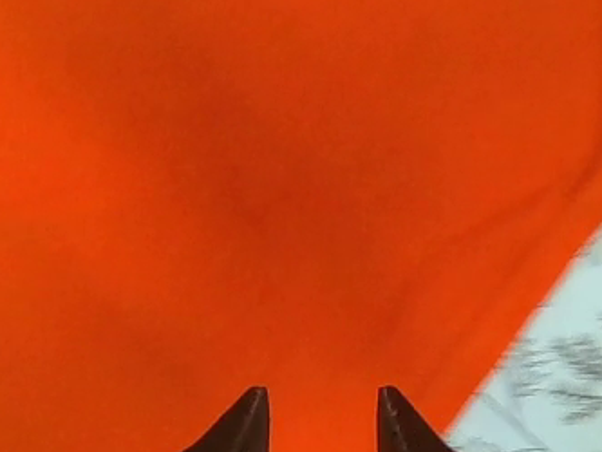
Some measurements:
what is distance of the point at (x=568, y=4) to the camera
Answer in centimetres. 21.9 centimetres
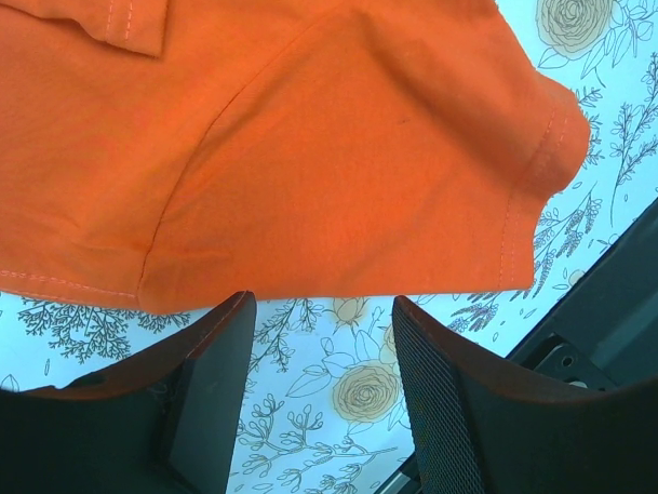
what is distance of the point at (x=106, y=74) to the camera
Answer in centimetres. 16.2 centimetres
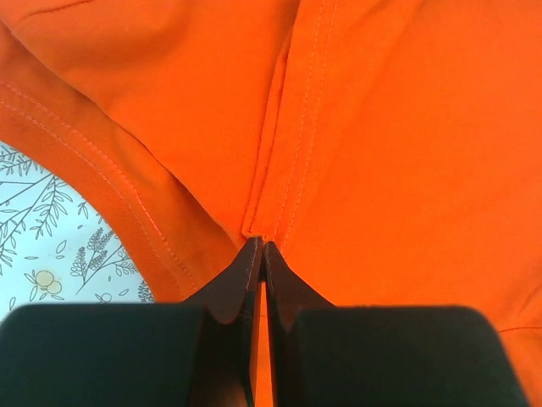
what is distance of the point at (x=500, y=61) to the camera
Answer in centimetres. 20.1 centimetres
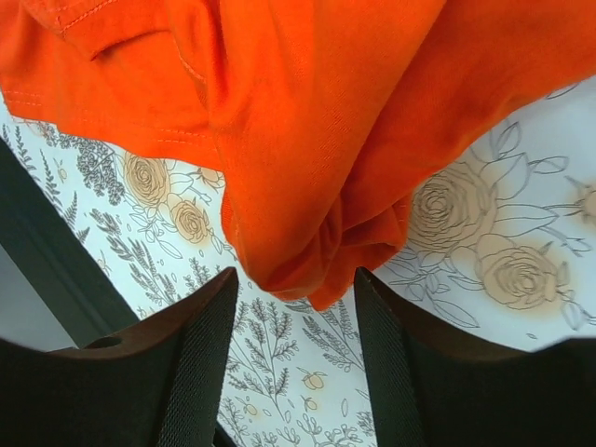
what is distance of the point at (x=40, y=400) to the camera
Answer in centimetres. 4.2 centimetres
